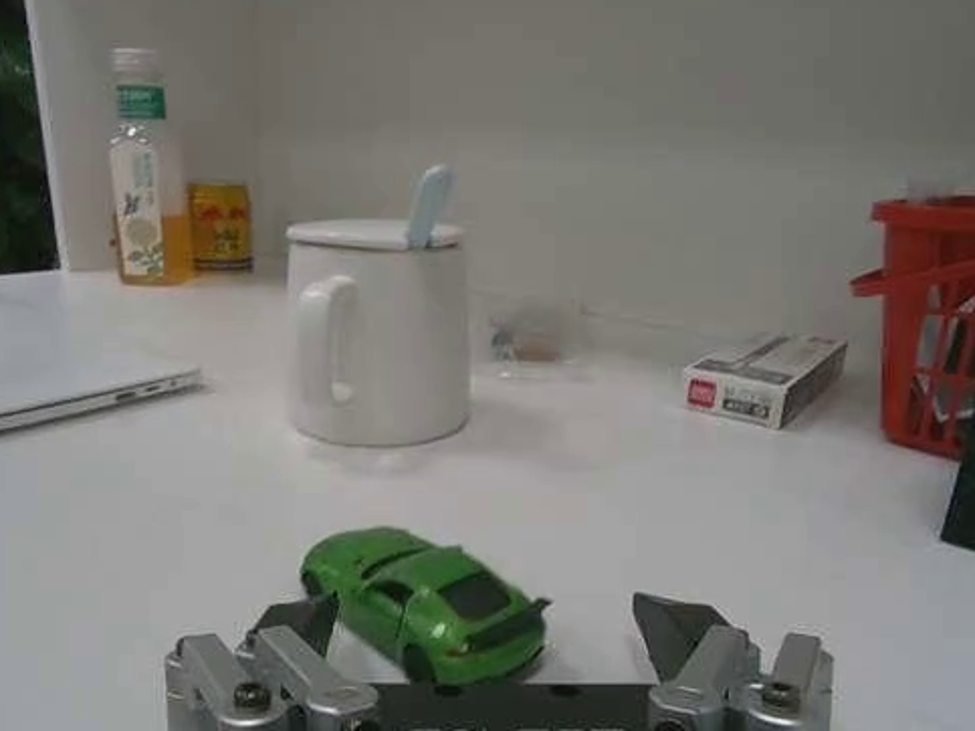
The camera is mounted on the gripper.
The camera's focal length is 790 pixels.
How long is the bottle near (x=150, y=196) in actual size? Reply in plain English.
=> About 201 millimetres, I think.
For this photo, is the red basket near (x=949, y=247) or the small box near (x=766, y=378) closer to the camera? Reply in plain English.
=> That's the red basket.
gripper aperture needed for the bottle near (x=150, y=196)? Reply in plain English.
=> About 59 millimetres.
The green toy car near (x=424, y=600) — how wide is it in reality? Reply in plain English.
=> Best guess: 35 millimetres.
